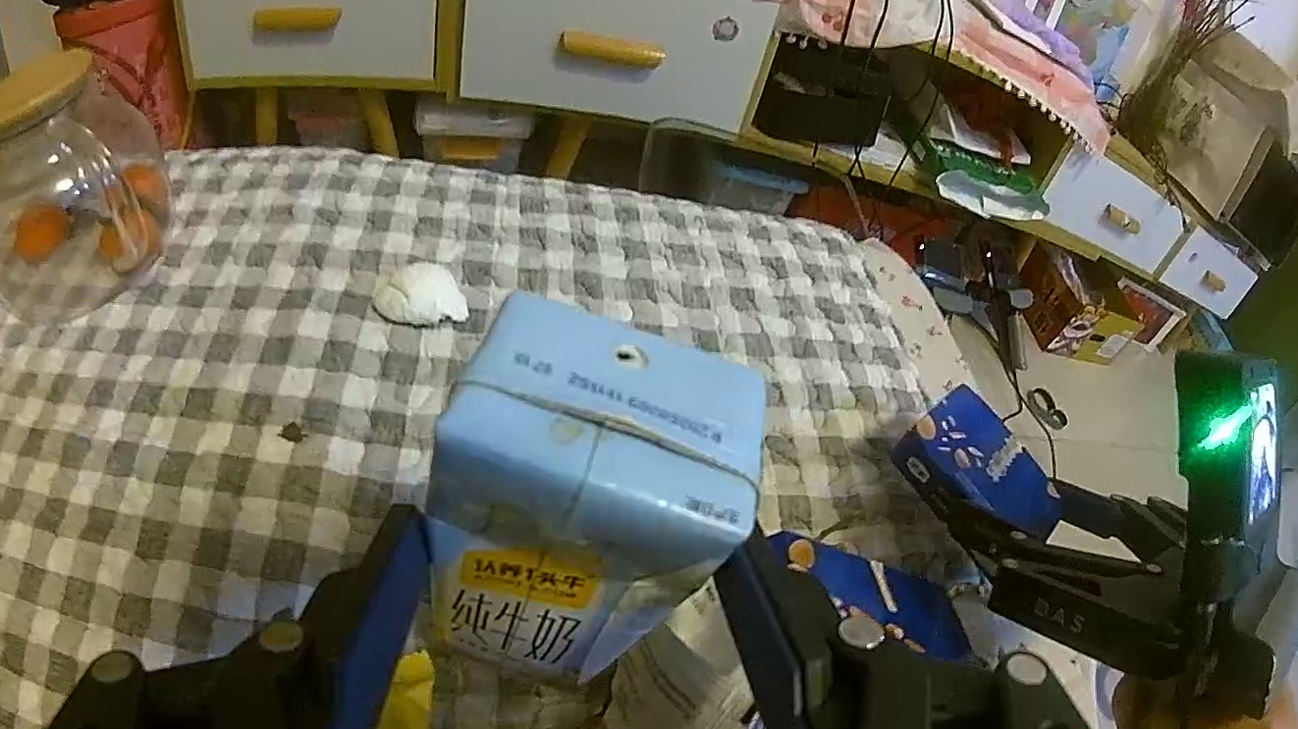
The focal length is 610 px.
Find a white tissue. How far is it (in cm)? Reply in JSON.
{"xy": [420, 291], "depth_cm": 28.0}
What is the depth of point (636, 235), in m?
0.359
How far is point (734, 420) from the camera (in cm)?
9.3
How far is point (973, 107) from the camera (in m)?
0.750
